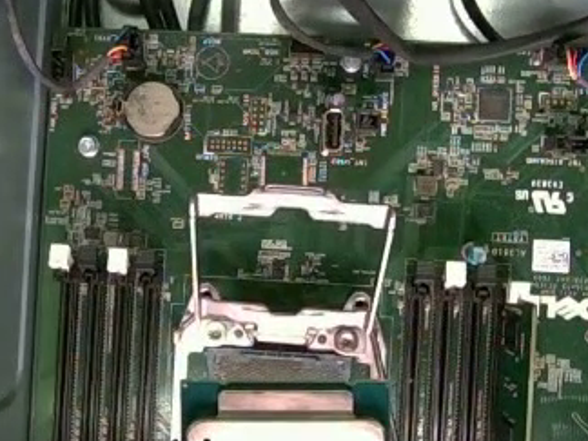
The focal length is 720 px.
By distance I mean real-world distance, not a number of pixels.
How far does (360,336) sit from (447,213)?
5.4cm

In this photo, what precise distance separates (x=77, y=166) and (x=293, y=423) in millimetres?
150

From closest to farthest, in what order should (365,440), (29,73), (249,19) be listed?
1. (365,440)
2. (29,73)
3. (249,19)

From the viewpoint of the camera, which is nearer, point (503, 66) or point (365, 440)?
point (365, 440)

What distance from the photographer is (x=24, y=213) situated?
0.25 m

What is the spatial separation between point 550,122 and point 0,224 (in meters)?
0.19

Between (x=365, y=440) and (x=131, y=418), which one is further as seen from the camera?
(x=131, y=418)

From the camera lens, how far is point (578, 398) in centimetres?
26.3

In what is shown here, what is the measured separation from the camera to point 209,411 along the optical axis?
150 millimetres

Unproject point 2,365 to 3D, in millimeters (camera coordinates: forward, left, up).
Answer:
(238, 98, -49)

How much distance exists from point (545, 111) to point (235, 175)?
0.11 metres

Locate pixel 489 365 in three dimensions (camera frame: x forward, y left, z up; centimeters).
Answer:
(25.9, -6.8, -5.1)

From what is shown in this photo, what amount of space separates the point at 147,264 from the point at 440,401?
0.11m

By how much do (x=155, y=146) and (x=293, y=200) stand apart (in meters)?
0.06

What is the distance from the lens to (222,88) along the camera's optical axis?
0.854 ft

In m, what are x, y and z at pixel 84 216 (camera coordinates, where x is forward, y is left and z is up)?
(0.260, 0.077, 0.001)

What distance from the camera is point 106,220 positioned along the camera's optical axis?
10.26 inches

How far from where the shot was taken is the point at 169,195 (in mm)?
261

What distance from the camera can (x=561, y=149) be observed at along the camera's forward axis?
258mm

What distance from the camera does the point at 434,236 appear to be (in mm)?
262

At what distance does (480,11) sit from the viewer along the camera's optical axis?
0.861ft

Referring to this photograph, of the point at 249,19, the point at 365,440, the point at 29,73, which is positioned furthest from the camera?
the point at 249,19
